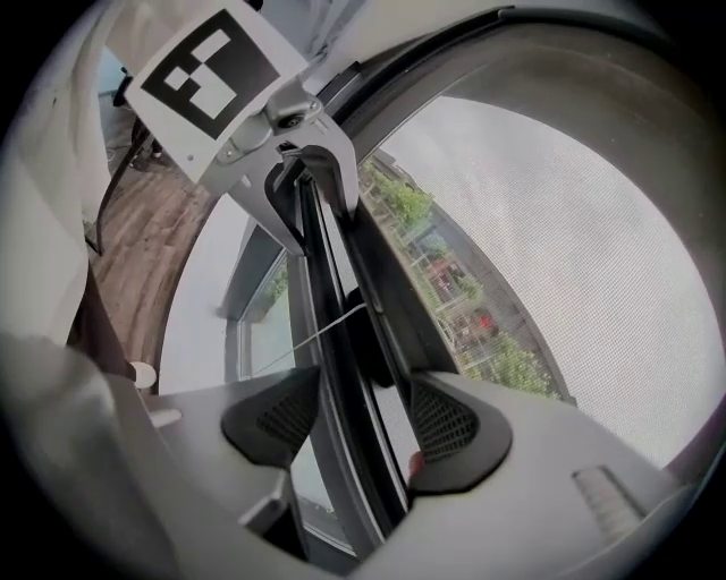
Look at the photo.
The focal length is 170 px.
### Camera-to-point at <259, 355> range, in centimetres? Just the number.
70.8

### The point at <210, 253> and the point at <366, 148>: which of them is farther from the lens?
point at <210, 253>

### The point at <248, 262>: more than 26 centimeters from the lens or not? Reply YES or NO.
YES

